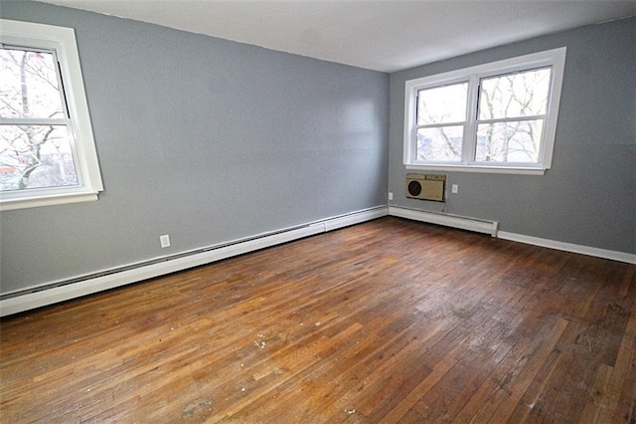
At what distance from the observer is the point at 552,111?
3168mm

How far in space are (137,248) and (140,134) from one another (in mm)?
1056

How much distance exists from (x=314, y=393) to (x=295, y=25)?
289 cm

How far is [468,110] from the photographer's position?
153 inches

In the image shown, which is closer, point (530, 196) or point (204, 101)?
point (204, 101)

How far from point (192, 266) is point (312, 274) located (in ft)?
4.17

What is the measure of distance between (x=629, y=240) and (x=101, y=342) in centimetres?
467

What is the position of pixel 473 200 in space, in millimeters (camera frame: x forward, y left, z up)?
(3984, -2141, 157)

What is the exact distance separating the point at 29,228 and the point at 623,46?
5.40 metres

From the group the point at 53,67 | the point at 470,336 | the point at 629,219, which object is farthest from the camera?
the point at 629,219

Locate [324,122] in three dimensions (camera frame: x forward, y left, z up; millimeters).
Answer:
(3961, -88, 1217)

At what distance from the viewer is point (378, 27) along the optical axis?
2.75 meters

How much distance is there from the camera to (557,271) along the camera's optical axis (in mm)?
2777

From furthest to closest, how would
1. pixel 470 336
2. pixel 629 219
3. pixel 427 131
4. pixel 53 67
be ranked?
pixel 427 131
pixel 629 219
pixel 53 67
pixel 470 336

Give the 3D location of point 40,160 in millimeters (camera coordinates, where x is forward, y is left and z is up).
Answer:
(2336, 2242, 413)

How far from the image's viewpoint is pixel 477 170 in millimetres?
3875

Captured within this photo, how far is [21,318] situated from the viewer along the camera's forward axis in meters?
2.22

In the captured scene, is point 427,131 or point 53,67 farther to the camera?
point 427,131

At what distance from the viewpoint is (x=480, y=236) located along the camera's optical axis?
3.84 meters

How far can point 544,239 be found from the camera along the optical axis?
3.41 meters

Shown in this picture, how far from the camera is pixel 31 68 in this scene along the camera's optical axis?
223 centimetres

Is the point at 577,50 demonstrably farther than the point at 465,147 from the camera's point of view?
No

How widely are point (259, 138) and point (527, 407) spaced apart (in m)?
3.16
